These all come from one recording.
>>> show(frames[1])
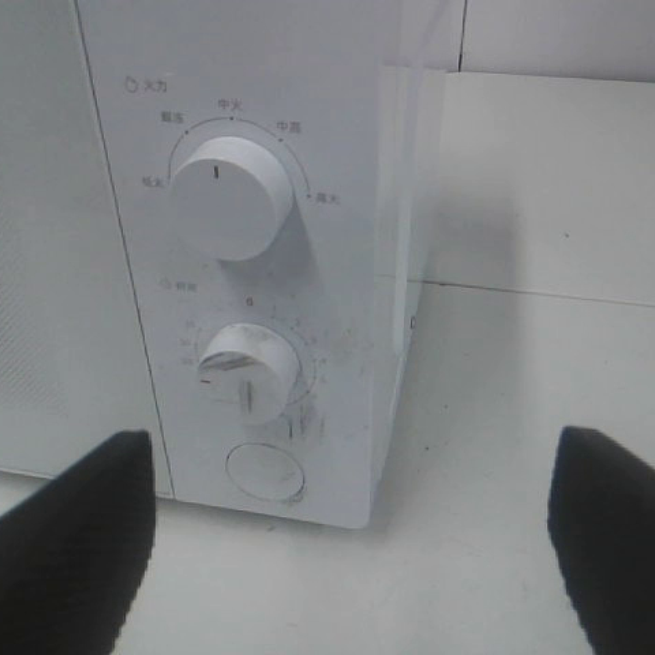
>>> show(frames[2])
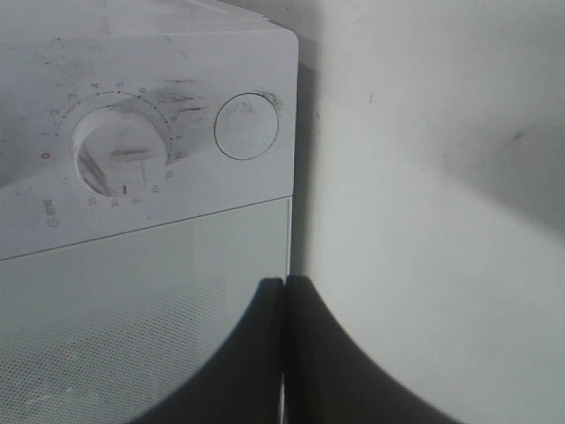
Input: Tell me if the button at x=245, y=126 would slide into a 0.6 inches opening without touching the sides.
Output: nope
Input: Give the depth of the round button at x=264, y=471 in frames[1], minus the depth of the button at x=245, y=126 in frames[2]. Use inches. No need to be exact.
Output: 3
